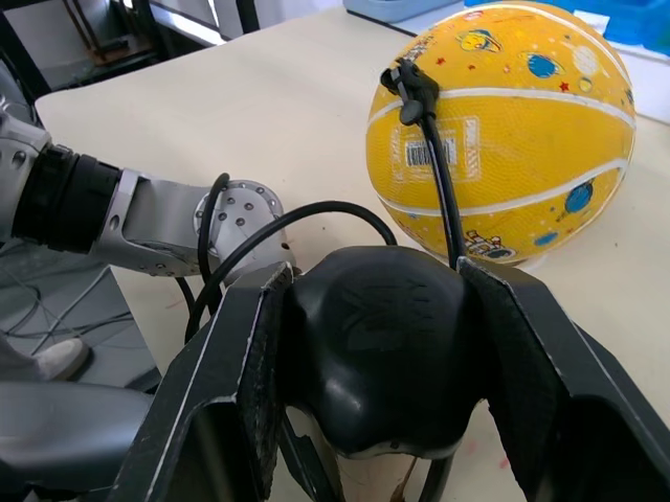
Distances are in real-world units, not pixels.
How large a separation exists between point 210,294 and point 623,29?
48.0cm

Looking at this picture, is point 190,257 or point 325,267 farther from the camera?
point 190,257

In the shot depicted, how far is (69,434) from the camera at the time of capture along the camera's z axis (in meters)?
0.369

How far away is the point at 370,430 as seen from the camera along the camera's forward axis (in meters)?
0.067

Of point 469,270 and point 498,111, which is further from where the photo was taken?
point 498,111

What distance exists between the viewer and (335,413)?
6.9 cm

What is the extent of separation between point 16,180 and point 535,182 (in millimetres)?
275

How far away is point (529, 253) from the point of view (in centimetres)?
25.7

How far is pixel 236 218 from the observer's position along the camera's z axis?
255 millimetres

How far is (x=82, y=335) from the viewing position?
3.856ft

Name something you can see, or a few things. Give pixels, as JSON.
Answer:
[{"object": "needle fitting", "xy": [404, 85]}]

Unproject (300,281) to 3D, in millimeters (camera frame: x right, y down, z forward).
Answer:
(-7, 7, 88)

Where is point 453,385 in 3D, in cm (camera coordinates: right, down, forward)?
(2.0, 2.3, 7.0)

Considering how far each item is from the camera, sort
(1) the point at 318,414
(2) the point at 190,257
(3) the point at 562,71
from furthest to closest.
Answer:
1. (2) the point at 190,257
2. (3) the point at 562,71
3. (1) the point at 318,414

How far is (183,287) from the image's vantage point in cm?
32.2

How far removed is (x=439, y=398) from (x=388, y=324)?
0.015m

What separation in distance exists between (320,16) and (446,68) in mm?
642

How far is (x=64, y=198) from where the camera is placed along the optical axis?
9.06 inches
